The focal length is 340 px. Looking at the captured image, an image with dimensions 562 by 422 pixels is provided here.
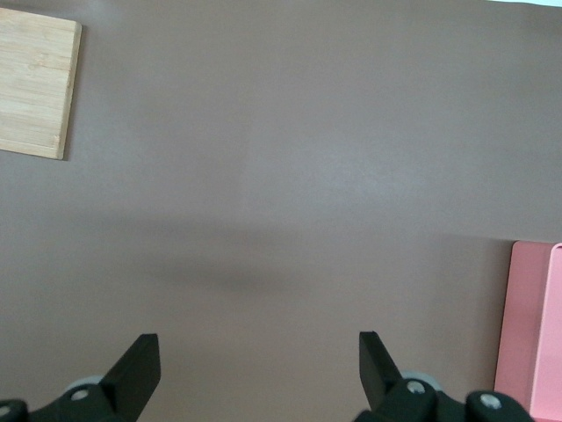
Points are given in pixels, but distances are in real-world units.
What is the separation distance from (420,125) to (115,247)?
57.2cm

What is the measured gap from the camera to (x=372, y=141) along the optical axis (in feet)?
1.891

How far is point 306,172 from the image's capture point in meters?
0.584

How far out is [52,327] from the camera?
2.018ft

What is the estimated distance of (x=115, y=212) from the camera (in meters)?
0.602

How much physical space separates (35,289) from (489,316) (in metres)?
0.808

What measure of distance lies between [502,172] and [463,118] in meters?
0.114

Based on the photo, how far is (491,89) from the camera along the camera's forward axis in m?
0.563

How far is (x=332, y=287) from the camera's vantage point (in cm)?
58.9

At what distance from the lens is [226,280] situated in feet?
1.960

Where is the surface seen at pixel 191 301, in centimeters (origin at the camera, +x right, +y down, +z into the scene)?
(-16.2, 15.9, 60.2)

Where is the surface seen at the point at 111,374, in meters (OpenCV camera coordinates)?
(-0.059, 0.056, 0.116)

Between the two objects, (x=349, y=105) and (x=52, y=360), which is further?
(x=52, y=360)

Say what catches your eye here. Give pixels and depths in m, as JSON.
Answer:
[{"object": "bin", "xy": [527, 326], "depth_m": 0.510}]

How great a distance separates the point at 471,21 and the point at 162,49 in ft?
1.728

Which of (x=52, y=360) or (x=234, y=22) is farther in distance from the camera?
(x=52, y=360)

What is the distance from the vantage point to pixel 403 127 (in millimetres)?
573
